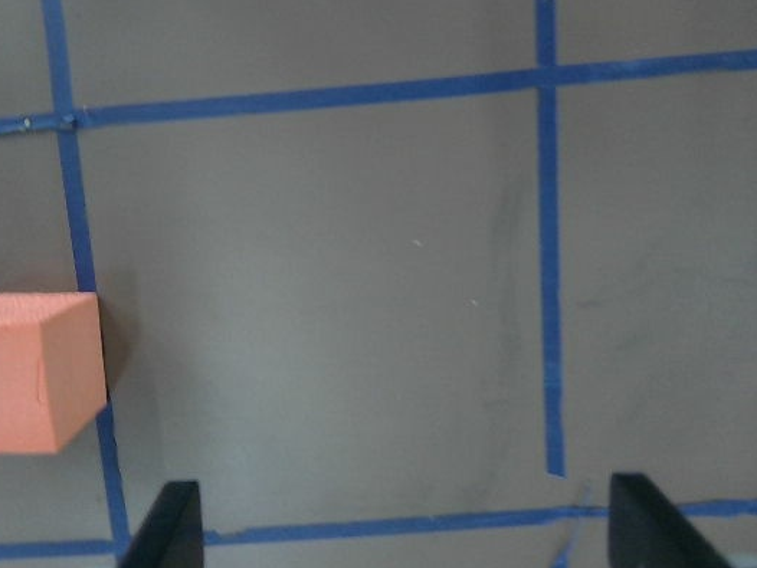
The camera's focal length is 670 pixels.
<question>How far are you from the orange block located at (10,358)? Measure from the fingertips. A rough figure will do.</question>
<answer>0.21 m.</answer>
